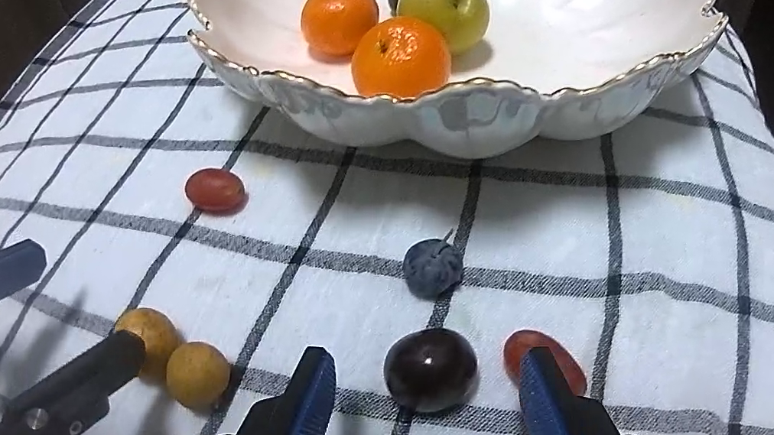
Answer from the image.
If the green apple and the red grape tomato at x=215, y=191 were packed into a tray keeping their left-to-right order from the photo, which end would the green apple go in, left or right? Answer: right
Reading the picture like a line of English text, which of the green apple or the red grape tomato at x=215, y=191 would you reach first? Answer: the red grape tomato
